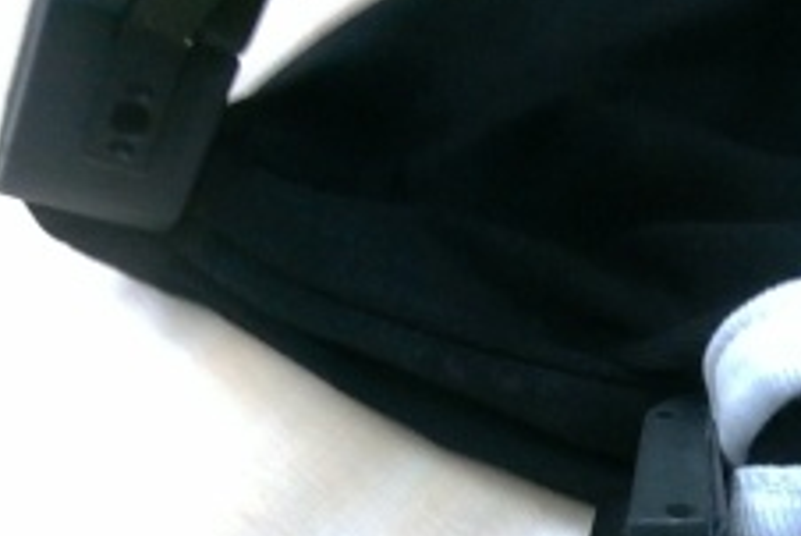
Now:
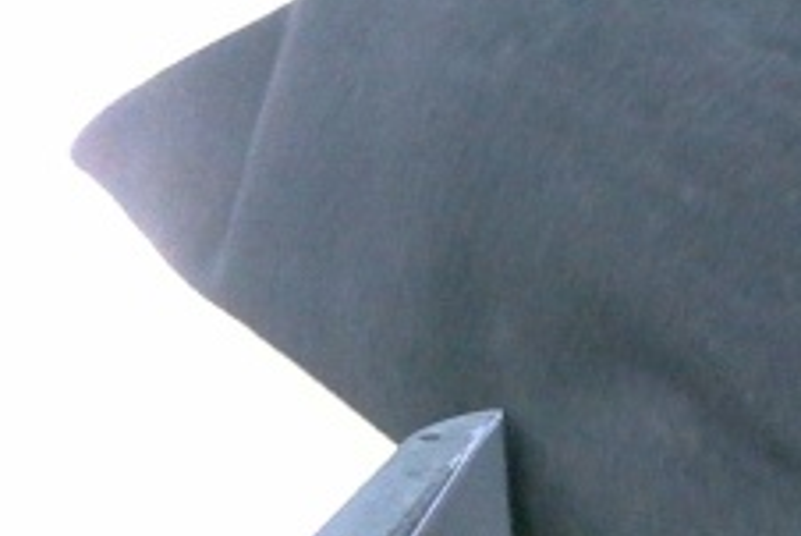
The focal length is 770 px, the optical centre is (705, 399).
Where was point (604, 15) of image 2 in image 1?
out of view
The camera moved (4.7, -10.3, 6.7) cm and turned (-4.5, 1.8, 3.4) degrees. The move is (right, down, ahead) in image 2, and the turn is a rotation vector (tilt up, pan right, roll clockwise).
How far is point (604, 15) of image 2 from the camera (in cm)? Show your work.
Same point in image 1: out of view, so can't triangulate
Depth ≈ 13.3 cm
